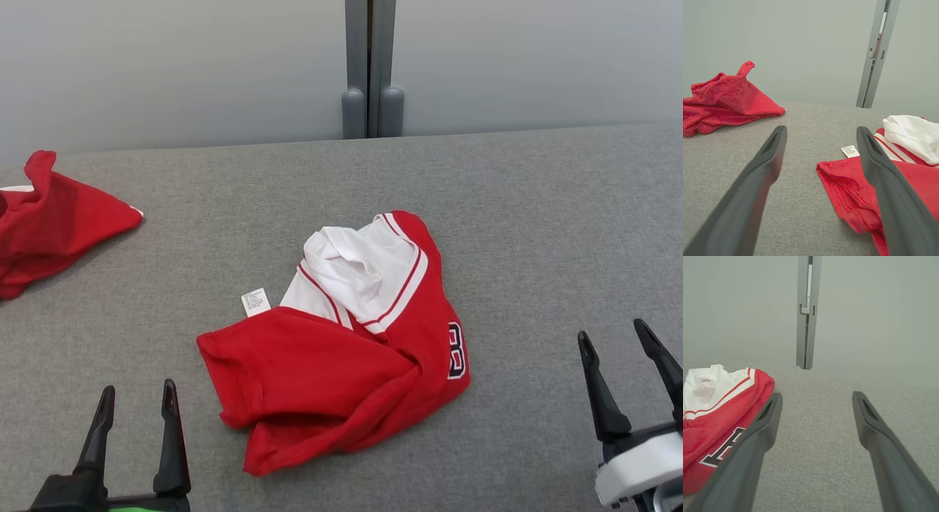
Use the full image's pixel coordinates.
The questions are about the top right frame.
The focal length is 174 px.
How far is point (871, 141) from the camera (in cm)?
9.3
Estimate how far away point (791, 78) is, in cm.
76.8
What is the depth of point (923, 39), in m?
0.67
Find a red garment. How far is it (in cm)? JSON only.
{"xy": [720, 101], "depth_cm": 31.0}
